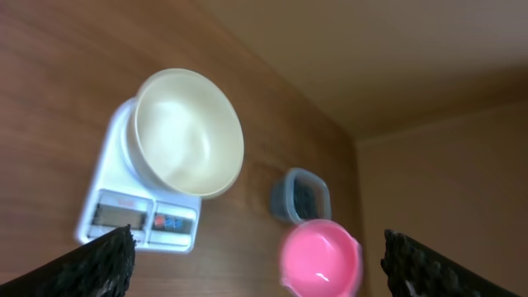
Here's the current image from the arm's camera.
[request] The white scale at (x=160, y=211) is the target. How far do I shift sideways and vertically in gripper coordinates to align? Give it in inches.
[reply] Aligning the claw with the white scale at (x=160, y=211) in the gripper's own frame takes 5.6 inches left and 6.5 inches down.
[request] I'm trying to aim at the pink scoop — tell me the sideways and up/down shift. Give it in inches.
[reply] The move is 2.3 inches right and 6.0 inches down.
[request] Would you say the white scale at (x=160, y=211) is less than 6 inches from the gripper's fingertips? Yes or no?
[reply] no
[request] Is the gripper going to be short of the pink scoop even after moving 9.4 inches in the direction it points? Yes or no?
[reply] no
